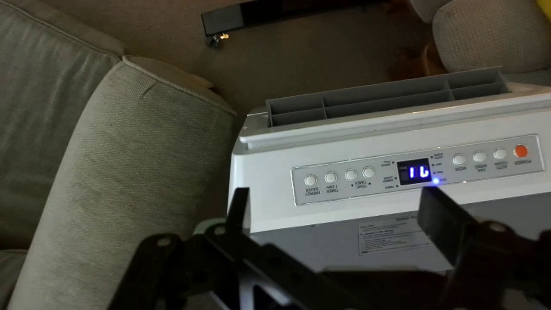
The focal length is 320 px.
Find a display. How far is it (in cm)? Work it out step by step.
Pixel: (414, 169)
Endpoints: (398, 174), (429, 169)
Size in the image = sqrt((429 - 398)^2 + (174 - 169)^2) = 31 px
Actual size ≈ 3.9 cm
Depth = focal length * actual size / size in the image = 320 * 3.9 / 31 = 40.3 cm
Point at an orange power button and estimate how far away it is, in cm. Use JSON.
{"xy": [521, 150], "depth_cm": 39.0}
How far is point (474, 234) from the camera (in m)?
0.116
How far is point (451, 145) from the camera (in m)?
0.394
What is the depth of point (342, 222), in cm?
41.0
